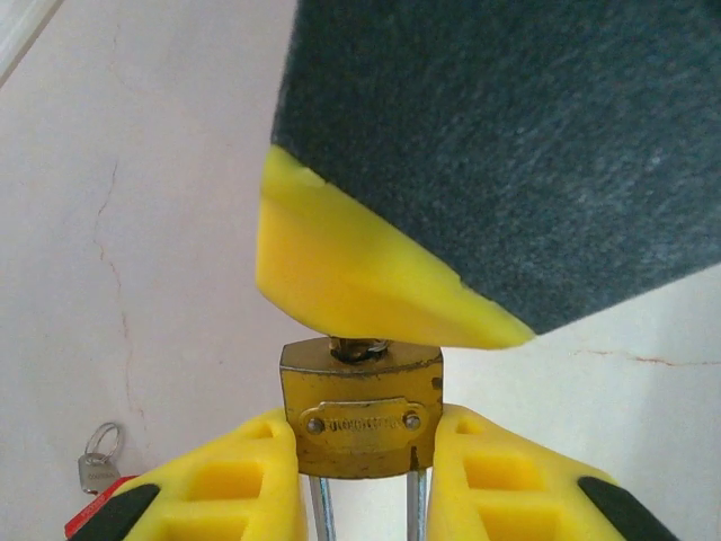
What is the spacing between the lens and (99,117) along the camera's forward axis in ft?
1.20

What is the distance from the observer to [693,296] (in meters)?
0.19

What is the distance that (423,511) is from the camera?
86 millimetres

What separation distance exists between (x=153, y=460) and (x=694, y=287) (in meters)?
0.28

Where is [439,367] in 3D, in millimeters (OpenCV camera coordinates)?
(15, 18, 83)

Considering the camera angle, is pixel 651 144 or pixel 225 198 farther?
pixel 225 198

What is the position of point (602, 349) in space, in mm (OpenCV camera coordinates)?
(105, 35, 191)

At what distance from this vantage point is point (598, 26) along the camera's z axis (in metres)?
0.03

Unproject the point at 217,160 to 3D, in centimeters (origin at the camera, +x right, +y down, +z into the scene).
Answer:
(-9.9, -7.6, 30.6)

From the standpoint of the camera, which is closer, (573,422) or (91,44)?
(573,422)

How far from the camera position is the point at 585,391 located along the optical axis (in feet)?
0.61

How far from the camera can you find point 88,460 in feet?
0.78

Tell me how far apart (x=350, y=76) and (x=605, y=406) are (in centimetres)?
19.5

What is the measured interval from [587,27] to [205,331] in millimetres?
255

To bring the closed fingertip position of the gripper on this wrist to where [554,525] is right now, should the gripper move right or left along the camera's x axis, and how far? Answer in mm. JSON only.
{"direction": "right", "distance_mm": 24}

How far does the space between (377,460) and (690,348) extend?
0.17m

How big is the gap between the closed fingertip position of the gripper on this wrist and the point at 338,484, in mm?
129

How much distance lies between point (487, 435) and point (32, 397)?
31.2 cm

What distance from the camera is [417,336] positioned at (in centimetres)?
5.6

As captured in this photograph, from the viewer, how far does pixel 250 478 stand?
7.2 centimetres

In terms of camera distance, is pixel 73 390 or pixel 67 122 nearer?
pixel 73 390

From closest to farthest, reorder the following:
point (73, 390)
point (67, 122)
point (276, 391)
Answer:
point (276, 391) → point (73, 390) → point (67, 122)

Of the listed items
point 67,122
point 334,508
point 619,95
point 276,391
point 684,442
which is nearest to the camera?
point 619,95

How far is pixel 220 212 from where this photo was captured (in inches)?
11.32

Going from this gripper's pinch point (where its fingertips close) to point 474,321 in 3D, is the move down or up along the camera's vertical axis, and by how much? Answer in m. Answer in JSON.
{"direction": "up", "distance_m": 0.029}

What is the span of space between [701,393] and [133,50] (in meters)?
0.47

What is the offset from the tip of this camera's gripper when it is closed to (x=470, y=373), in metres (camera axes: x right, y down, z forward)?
(0.049, 0.013, 0.111)
